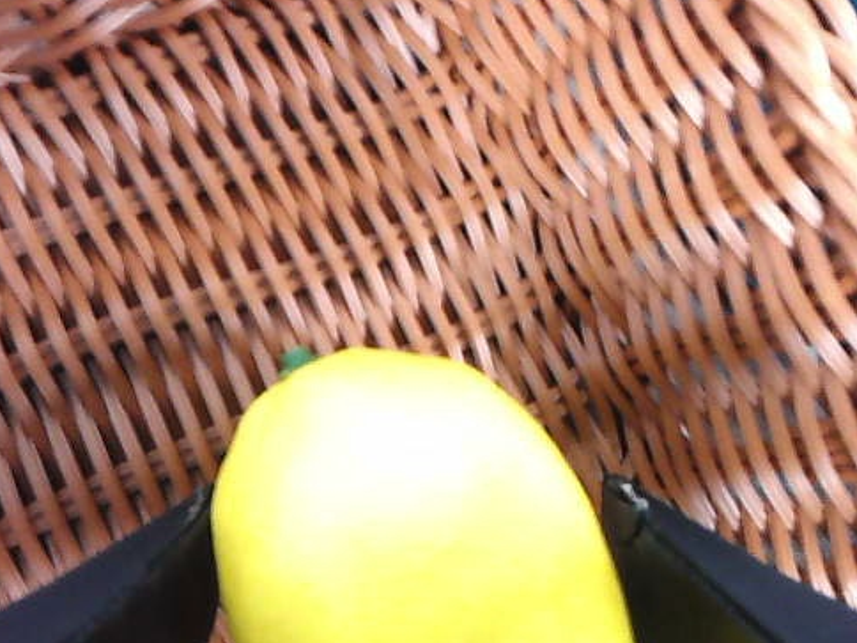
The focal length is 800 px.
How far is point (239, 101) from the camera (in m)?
0.156
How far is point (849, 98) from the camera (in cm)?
11.5
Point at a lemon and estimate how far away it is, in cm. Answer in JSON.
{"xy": [424, 597], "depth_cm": 9.7}
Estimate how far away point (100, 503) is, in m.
0.149
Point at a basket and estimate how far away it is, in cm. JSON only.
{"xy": [588, 156], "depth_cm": 14.6}
